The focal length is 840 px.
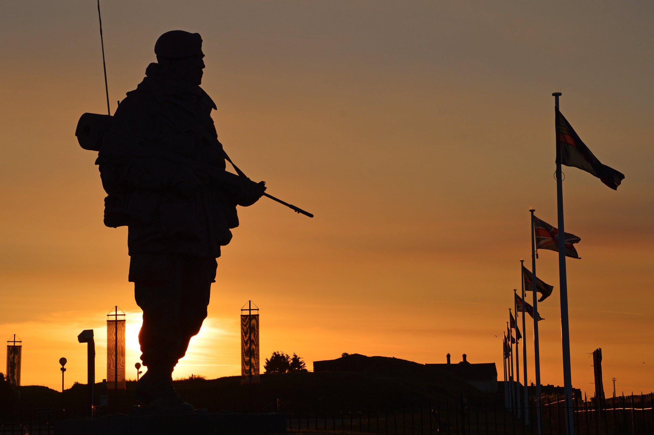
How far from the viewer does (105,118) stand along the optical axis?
916 cm

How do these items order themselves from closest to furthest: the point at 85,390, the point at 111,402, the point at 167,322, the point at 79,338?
1. the point at 167,322
2. the point at 79,338
3. the point at 111,402
4. the point at 85,390

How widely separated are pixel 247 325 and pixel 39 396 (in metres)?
23.2

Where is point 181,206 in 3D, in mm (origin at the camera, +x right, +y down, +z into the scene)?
(-1516, -113, 8750)

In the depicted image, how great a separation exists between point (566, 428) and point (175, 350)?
1083 cm

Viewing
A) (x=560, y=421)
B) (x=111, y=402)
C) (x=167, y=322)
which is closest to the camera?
(x=167, y=322)

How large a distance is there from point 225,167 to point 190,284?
4.47 feet

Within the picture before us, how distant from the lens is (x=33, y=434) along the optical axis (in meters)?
19.9

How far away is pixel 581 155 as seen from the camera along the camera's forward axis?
55.5 ft

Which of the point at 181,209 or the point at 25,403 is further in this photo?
the point at 25,403

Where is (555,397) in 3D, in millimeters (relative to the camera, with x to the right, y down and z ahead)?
(11029, 8681, 40750)

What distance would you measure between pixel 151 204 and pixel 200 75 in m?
1.56

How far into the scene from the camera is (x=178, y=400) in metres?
8.58

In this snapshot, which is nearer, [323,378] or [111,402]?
[111,402]

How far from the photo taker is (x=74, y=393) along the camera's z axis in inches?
2163

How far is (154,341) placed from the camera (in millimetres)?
8719

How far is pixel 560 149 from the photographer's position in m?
17.1

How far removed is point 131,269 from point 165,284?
38 cm

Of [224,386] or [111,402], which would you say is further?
[224,386]

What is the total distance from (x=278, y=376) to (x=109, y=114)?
53785mm

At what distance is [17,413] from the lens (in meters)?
39.9

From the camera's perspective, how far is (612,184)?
15961mm

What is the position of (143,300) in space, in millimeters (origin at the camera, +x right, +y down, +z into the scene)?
(-1912, 861, 8766)
